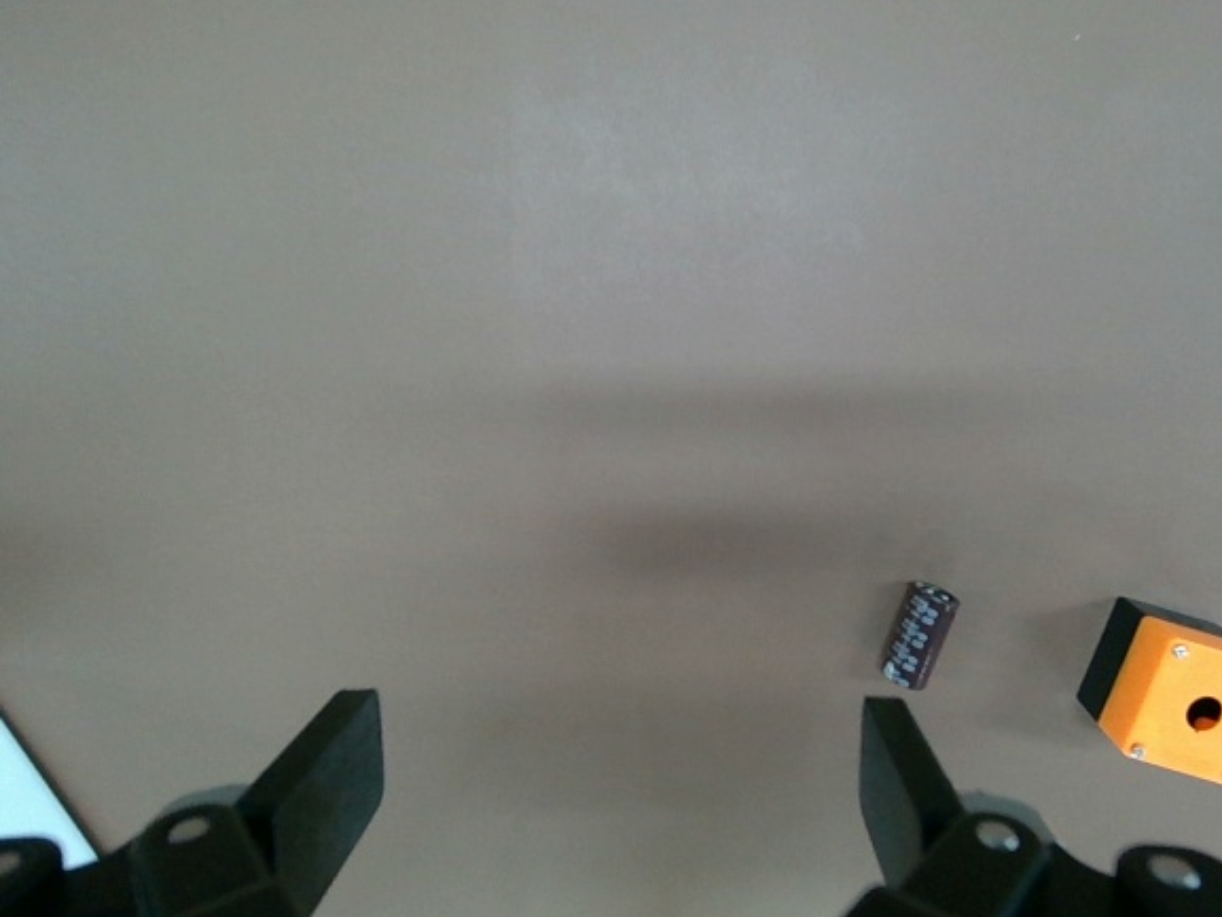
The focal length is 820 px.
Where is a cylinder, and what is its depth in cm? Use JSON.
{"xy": [918, 636], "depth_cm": 50.4}
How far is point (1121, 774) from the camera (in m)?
0.54
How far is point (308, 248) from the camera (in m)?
0.50
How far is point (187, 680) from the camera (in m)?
0.55
